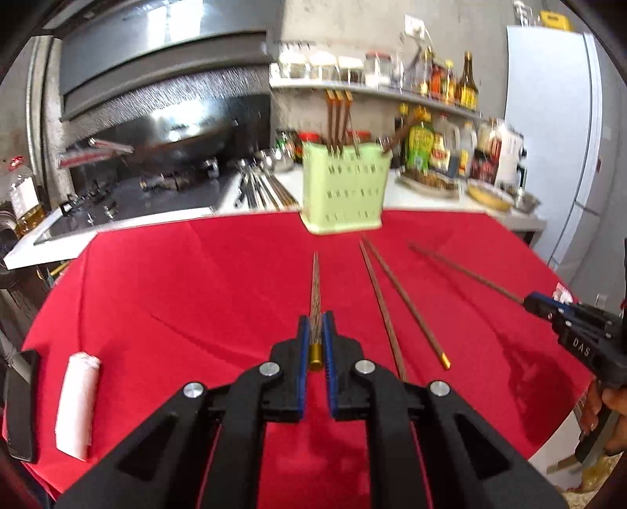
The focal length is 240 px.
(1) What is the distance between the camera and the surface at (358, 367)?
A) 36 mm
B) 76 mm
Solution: B) 76 mm
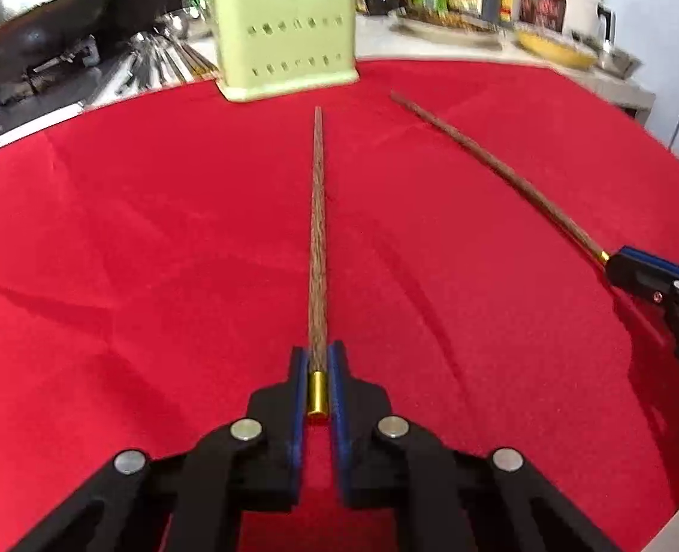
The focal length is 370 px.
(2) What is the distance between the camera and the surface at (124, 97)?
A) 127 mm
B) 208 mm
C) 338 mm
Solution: C) 338 mm
